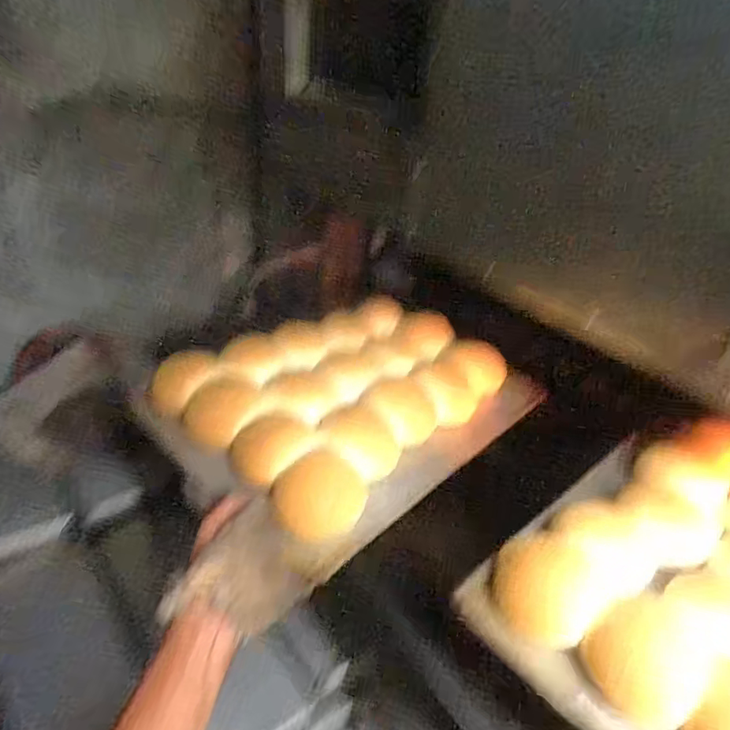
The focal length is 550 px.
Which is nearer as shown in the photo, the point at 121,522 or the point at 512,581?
the point at 512,581

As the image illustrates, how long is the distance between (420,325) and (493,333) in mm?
104

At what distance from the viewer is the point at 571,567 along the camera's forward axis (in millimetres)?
448

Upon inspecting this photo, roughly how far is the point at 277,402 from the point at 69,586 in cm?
44.0

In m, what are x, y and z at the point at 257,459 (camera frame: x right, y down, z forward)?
(-0.108, 0.096, 0.550)

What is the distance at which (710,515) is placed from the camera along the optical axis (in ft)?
1.668

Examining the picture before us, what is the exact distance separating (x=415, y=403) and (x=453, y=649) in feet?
0.830

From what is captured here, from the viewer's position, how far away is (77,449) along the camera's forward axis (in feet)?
2.740

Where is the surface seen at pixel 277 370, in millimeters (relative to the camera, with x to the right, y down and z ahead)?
(-107, 6, 664)

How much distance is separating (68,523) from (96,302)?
1.159ft

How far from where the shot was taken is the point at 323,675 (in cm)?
65.0

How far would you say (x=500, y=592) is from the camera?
435mm

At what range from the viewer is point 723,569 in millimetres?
467

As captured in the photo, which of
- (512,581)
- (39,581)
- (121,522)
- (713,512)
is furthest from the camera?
(121,522)

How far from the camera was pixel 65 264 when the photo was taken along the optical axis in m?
0.850

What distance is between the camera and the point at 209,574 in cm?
45.0

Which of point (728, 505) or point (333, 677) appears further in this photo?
point (333, 677)

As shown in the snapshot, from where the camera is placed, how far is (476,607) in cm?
42.8

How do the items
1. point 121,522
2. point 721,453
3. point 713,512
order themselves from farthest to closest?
point 121,522 > point 721,453 > point 713,512

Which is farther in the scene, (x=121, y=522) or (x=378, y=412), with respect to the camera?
(x=121, y=522)

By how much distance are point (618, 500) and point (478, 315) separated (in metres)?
0.341

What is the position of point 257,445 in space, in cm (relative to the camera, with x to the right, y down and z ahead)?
(-11.0, 8.3, 55.7)

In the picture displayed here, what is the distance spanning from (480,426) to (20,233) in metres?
0.708
